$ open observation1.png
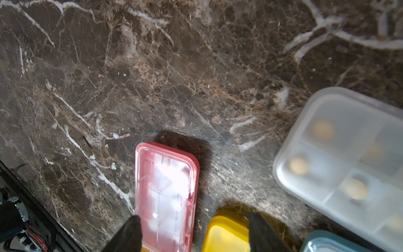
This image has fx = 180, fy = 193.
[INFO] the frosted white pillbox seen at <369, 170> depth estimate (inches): 4
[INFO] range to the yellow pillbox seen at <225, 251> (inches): 6
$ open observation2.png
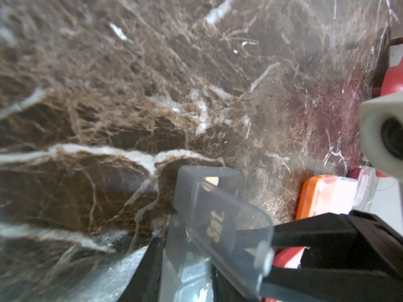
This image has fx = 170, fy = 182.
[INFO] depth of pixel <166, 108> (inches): 4
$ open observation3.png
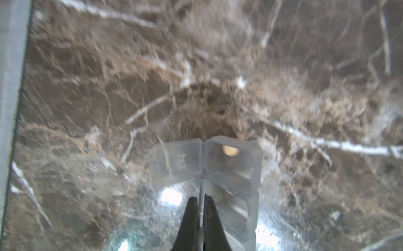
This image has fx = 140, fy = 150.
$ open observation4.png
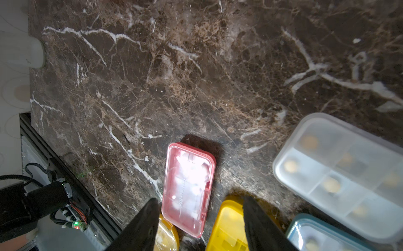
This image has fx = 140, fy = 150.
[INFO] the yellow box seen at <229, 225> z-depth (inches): 6
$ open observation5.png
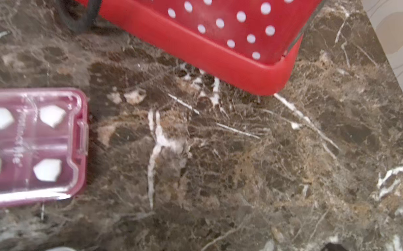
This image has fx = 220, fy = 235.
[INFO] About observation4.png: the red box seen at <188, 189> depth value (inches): 7
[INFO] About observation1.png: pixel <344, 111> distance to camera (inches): 4
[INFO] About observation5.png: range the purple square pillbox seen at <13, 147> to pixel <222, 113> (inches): 6
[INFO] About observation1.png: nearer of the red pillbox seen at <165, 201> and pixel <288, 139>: pixel <288, 139>
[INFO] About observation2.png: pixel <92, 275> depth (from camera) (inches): 3
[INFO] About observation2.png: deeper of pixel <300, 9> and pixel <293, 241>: pixel <300, 9>
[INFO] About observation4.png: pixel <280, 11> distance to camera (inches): 5
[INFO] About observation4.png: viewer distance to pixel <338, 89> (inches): 5
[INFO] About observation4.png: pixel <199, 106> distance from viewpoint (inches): 7
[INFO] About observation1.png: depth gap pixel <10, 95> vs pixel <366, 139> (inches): 8
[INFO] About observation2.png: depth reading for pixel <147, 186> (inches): 4
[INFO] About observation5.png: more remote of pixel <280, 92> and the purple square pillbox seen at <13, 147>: pixel <280, 92>
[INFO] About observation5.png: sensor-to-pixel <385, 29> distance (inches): 13
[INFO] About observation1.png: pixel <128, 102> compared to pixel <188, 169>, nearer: pixel <188, 169>
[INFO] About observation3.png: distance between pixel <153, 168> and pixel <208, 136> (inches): 2
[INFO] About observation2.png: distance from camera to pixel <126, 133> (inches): 3
